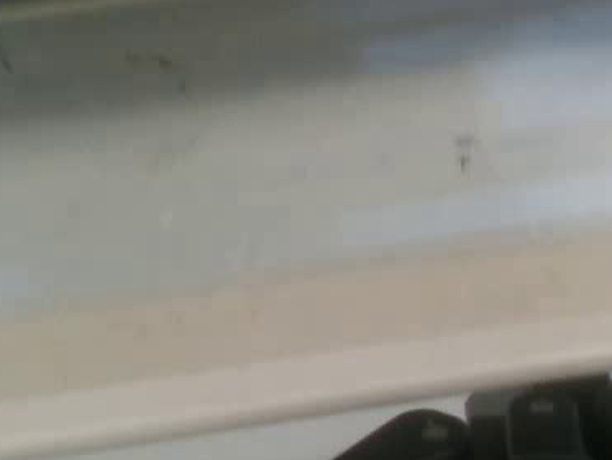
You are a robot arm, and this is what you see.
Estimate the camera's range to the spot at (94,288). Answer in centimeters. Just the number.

37.6

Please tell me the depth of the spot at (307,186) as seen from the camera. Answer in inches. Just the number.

14.8

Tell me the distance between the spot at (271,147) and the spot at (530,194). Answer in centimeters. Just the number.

10.0

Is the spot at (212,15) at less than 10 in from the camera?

no

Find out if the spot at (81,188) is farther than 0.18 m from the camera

yes

